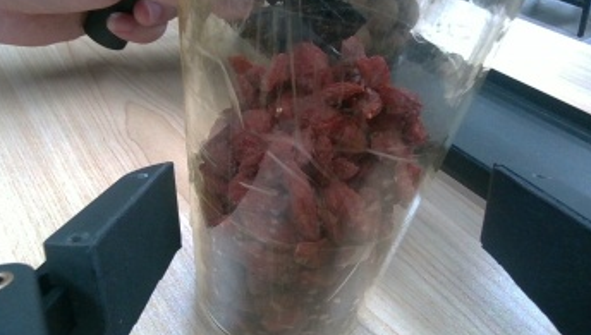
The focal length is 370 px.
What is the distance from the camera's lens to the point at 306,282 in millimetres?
103

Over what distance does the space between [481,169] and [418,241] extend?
0.06 m

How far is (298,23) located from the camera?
6.8 cm

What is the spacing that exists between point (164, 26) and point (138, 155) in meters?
0.09

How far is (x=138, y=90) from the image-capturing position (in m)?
0.24

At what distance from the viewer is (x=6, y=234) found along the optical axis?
0.15 meters

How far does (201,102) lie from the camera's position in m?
0.09

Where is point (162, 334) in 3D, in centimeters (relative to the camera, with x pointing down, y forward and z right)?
(5.6, 12.7, -4.5)

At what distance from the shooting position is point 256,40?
0.07 m

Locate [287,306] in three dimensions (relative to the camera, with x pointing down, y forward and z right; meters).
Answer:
(0.041, 0.110, -0.002)

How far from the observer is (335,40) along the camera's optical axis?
6.8cm

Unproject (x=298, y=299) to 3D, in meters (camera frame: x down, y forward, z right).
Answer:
(0.038, 0.108, 0.001)

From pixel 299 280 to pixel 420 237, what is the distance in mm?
92

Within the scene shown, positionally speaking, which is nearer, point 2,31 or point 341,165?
point 341,165

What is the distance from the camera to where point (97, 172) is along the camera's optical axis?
6.98 inches

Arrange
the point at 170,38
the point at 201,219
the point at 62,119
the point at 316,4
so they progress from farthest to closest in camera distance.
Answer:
the point at 170,38 > the point at 62,119 > the point at 201,219 > the point at 316,4

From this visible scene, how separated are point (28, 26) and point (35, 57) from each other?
51 mm

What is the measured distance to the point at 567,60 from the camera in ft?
1.23

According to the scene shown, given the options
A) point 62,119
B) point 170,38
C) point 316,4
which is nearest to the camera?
point 316,4

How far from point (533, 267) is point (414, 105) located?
0.153ft

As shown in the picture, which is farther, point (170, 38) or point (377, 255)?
point (170, 38)

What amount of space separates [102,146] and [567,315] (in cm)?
19.7
